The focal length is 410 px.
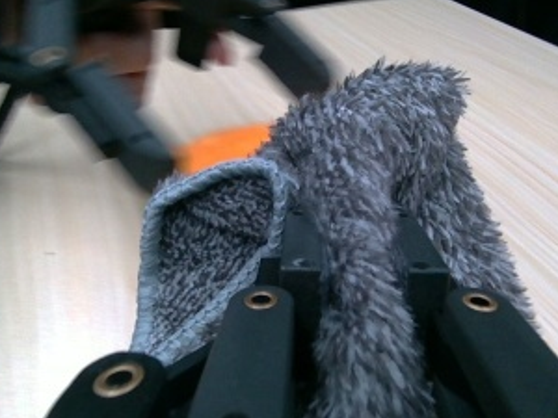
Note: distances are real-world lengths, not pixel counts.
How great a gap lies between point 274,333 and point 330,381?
16mm

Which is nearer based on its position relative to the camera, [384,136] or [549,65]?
[384,136]

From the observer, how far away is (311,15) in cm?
53.8

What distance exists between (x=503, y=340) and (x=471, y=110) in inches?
13.98

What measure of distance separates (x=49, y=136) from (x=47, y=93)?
239 mm

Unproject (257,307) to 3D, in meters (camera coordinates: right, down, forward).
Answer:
(-0.003, 0.017, 0.069)

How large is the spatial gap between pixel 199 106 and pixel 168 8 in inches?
7.16

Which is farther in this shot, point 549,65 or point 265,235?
point 549,65

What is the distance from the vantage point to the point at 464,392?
0.060 m

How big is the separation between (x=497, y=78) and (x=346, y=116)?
0.399 m

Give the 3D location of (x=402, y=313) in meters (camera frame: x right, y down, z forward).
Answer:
(0.023, 0.019, 0.072)

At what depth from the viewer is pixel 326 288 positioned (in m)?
0.077

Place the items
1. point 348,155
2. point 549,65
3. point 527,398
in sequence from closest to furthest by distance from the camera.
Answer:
point 527,398
point 348,155
point 549,65

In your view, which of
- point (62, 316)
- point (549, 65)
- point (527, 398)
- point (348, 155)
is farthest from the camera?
point (549, 65)

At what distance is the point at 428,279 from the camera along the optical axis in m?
0.072

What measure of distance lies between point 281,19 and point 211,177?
0.308ft

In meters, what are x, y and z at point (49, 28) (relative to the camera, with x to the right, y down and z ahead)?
(-0.068, -0.054, 0.124)

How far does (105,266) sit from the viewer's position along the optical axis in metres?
0.236

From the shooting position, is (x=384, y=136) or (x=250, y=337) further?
(x=384, y=136)

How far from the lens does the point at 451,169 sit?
0.344ft

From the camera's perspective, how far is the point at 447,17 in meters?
0.545

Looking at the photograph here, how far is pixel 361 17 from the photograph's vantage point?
0.534 m

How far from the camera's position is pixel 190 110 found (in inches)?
14.09
